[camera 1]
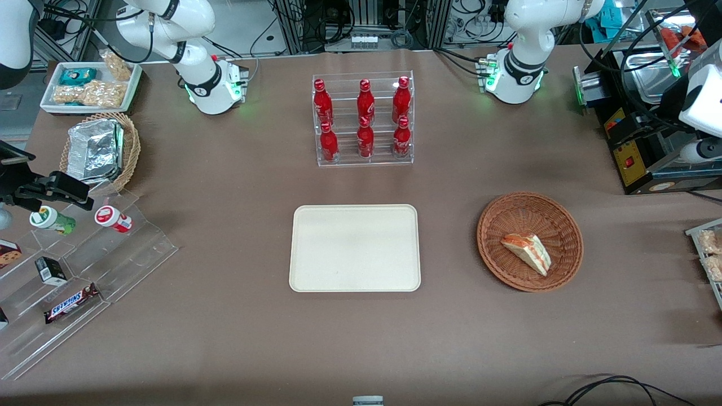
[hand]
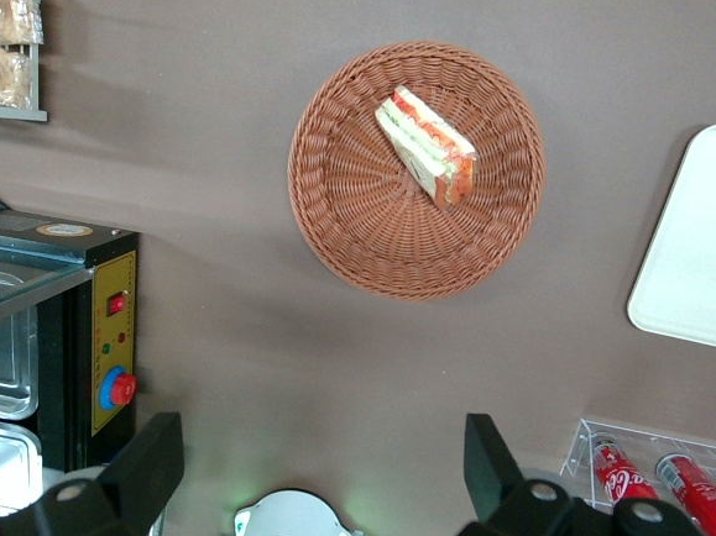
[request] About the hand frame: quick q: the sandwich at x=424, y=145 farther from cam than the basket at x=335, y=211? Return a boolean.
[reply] False
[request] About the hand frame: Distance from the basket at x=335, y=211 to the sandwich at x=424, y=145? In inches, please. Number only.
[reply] 6.3
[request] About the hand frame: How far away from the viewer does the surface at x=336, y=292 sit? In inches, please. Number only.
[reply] 25.7
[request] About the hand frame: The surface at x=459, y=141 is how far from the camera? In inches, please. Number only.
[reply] 18.9
